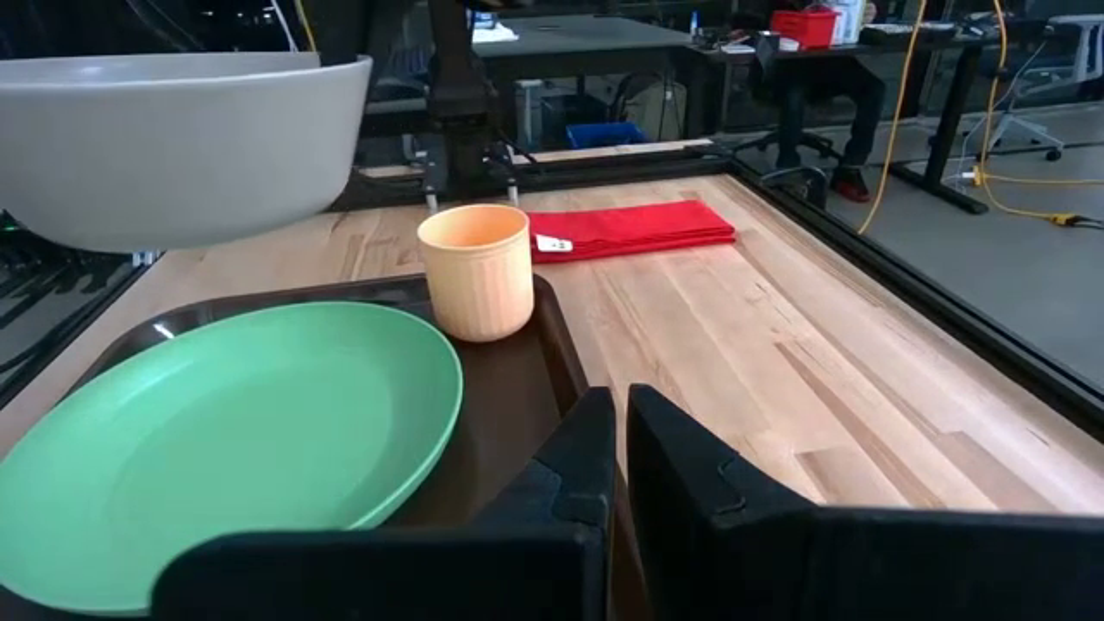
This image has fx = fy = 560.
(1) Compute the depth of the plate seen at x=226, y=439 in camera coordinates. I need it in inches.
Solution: 14.3 in
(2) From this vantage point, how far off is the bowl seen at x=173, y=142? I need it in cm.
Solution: 18.5 cm
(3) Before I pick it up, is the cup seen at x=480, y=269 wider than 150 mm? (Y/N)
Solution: N
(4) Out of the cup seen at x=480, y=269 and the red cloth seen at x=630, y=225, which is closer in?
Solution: The cup
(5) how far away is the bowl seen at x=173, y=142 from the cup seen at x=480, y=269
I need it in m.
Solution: 0.234 m
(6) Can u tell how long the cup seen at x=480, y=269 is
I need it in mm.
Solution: 114 mm
